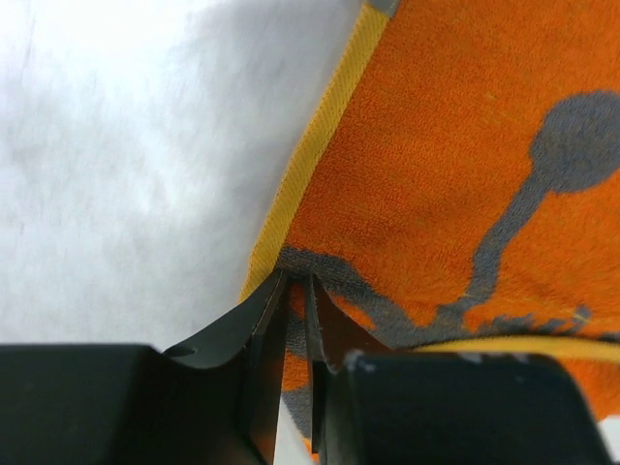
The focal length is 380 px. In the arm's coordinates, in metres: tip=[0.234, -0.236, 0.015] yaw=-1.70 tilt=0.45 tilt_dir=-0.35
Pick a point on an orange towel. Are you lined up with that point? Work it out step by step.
Orange towel: at (449, 198)
Where the gripper would land: (295, 280)
Error right in the picture ≈ 0.055 m
Error up in the picture ≈ 0.033 m
Picture right, in the arm's axes = (cos(yaw), sin(yaw)) = (cos(-1.70), sin(-1.70)) = (-0.129, -0.992)
Picture up, in the arm's axes = (-sin(yaw), cos(yaw)) = (0.992, -0.129)
Move = error right · picture right + error up · picture up = 0.055 · (-0.129, -0.992) + 0.033 · (0.992, -0.129) = (0.026, -0.059) m
Goal = tip + move = (0.234, -0.236) + (0.026, -0.059) = (0.260, -0.295) m
Length of the move = √(0.026² + (-0.059)²) = 0.064 m
Lined up (within 0.02 m)? 0.064 ≥ 0.02, so no
